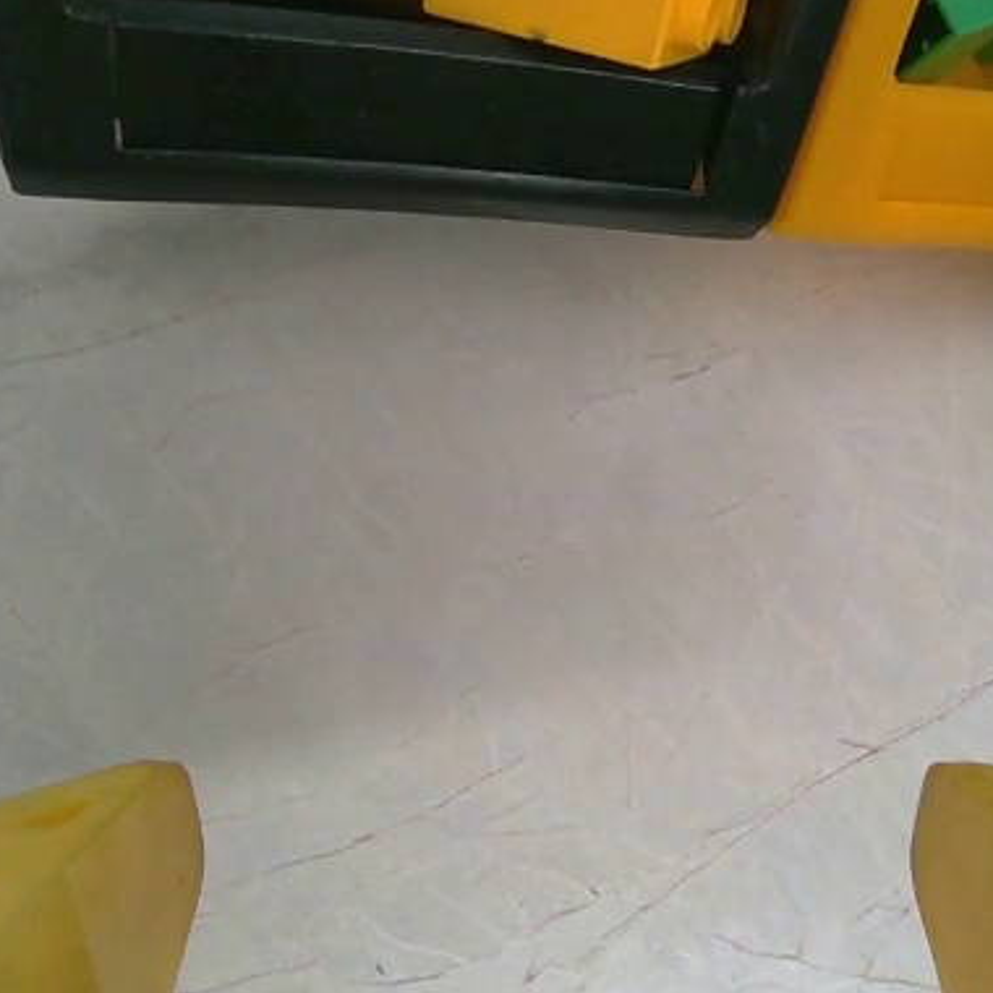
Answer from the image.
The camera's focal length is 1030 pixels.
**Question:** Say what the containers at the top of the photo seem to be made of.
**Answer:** molded plastic

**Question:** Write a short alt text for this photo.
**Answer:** Gripper facing black and yellow bins on a veined surface

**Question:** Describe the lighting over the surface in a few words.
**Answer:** soft and dim, with faint shadows

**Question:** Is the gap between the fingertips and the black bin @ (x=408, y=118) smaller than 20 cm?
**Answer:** yes

